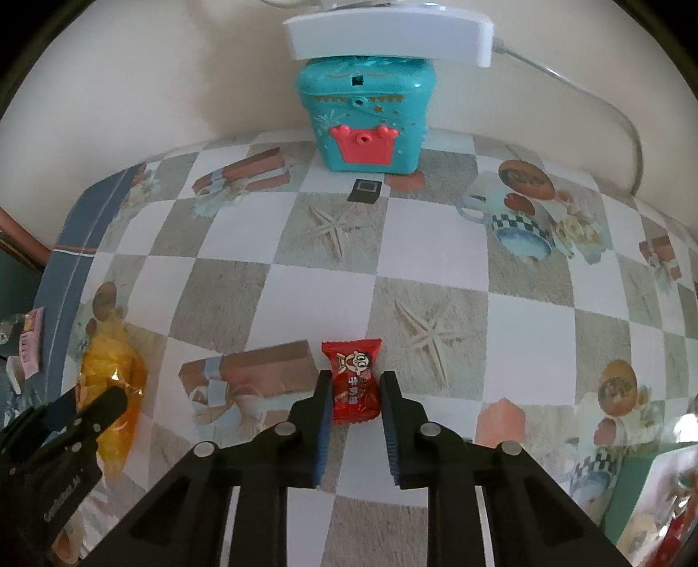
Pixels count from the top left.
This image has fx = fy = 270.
Q1. Say the depth of the small red candy packet at (354,384). Report lengths in cm.
A1. I'd say 11.7 cm.

Q2. How far does the teal toy box at (364,117) lie from the point of view of this shot in cm?
A2. Looks like 12.6 cm.

Q3. Relative to the camera, is the spot at pixel (219,141) farther off than the spot at pixel (425,106)? True or false?
A3. true

Q4. Between the spot at pixel (297,151) and the spot at pixel (499,282), which is at greater depth?
A4. It's the spot at pixel (297,151).

Q5. distance from camera to the spot at pixel (394,386) in cm?
A5. Somewhere near 10.5 cm.

Q6. How much is the distance from the small red candy packet at (354,384) to the teal toy box at (364,117) in cm?
A6. Estimated: 14.4 cm.

